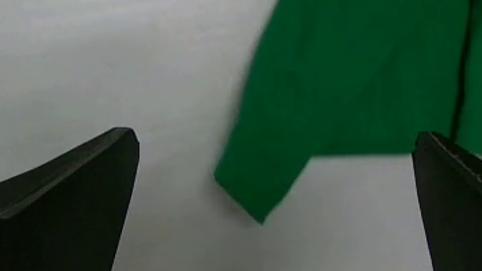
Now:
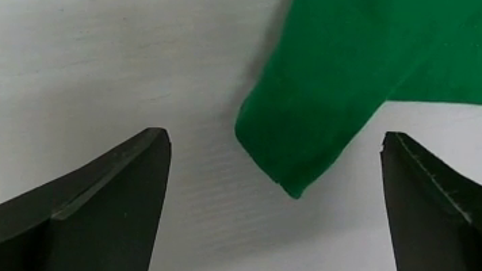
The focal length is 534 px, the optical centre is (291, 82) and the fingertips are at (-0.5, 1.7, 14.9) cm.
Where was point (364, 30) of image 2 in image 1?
[293, 102]
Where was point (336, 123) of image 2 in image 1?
[284, 165]
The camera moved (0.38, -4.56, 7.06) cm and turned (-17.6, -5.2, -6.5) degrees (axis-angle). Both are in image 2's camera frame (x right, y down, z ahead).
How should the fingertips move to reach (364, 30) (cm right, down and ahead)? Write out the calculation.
Same point in image 1: (293, 102)
Lens distortion: small
With the camera's turn undone = (293, 102) rotated by (17.6, 5.2, 6.5) degrees = (350, -63)
Parallax in y = -63 - 30 = -93 px
Pixels from centre = -63 - 82 = -145 px
Depth = (focal length * move down - pixels from centre * move ahead) / parallax = (534 * (-4.56) - (-145) * 7.06) / (-93) = (-2435.04 - (-1023.7)) / (-93) = -1411.34 / (-93) = 15.2 cm
Right of the camera = (x - centre x) * depth / focal length = (364 - 291) * 15.2 / 534 = 2.1 cm
Down from the camera = (y - centre y) * depth / focal length = (30 - 82) * 15.2 / 534 = -1.5 cm
From the fingertips = (right, down, depth) - fingertips = (2.1, -1.5, 15.2) - (-0.5, 1.7, 14.9) = (2.6, -3.2, 0.3) cm
Between the fingers? no
